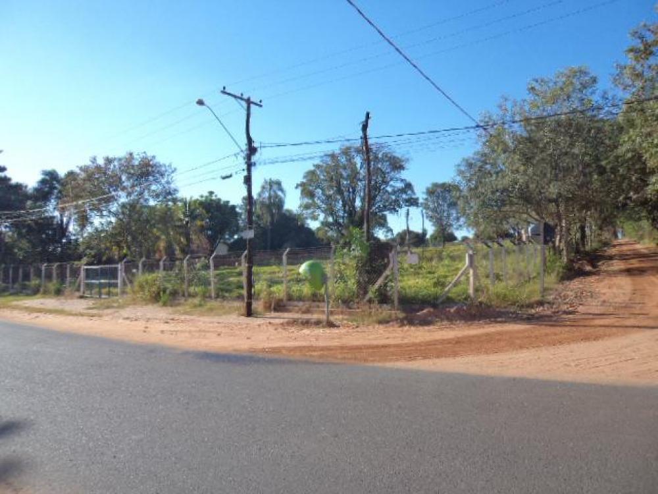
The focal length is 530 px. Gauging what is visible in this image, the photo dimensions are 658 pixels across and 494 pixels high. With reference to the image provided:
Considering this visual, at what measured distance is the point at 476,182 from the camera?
30.0 metres

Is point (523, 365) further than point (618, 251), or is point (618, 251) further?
point (618, 251)

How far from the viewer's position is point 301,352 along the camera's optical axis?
420 inches

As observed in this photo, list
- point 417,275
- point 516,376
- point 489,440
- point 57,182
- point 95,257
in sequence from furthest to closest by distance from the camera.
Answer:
point 57,182
point 95,257
point 417,275
point 516,376
point 489,440

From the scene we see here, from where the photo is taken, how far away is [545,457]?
15.1ft

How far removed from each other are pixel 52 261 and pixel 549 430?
48.5 meters

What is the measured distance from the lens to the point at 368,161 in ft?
59.1

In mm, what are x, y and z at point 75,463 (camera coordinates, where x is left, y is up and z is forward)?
(2264, -1934, 4730)

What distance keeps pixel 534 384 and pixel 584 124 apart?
20520mm

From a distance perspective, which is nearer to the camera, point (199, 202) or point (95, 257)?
point (95, 257)

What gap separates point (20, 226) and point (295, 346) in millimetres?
42274

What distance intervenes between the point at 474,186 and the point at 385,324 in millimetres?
17961

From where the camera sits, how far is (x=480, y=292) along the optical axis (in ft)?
54.5

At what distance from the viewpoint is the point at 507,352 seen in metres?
9.81

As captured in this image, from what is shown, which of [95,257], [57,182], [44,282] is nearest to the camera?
[44,282]

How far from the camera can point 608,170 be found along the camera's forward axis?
25031 millimetres

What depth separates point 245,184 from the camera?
17781 millimetres

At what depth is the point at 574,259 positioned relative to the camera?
32.8m

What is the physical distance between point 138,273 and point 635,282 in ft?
70.8

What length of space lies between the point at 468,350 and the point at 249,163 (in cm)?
1025

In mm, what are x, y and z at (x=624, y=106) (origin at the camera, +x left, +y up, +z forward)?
(-11319, 5376, 20234)

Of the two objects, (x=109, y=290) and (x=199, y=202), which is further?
(x=199, y=202)

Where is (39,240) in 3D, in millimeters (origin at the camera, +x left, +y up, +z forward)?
(24943, 595, 45500)
